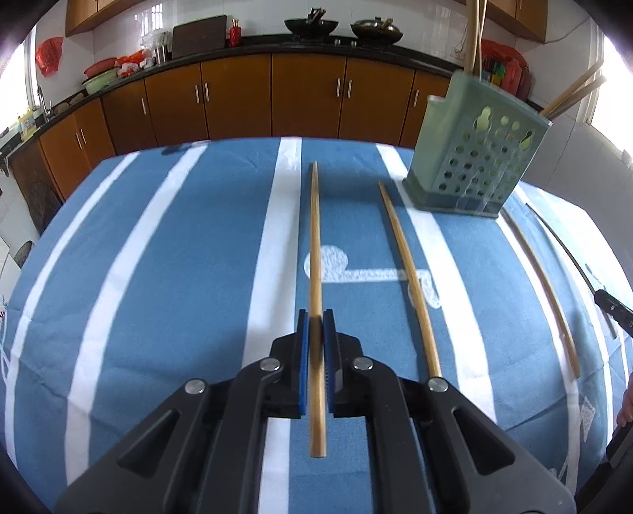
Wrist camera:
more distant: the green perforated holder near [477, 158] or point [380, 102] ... point [380, 102]
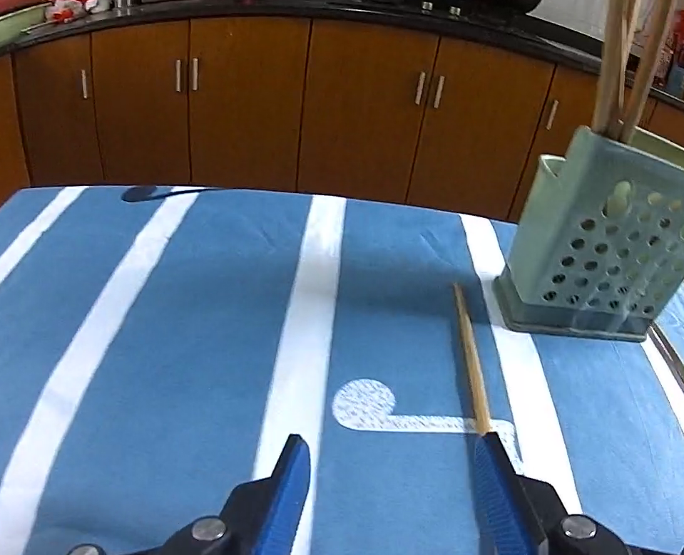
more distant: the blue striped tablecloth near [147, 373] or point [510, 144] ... point [510, 144]
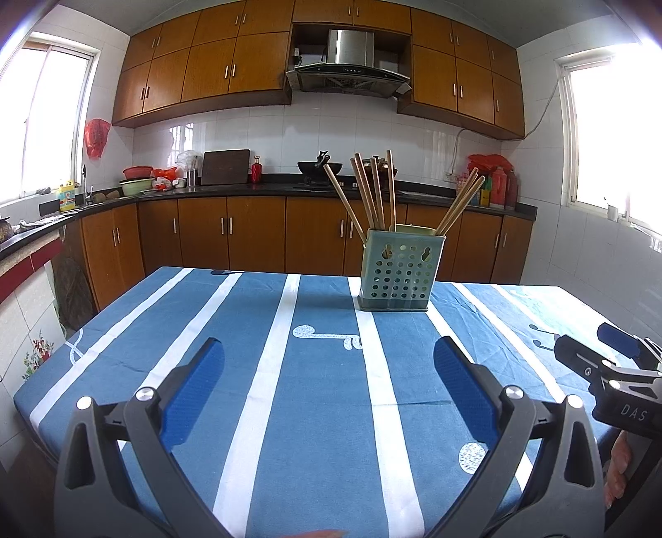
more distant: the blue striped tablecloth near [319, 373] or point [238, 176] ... point [238, 176]
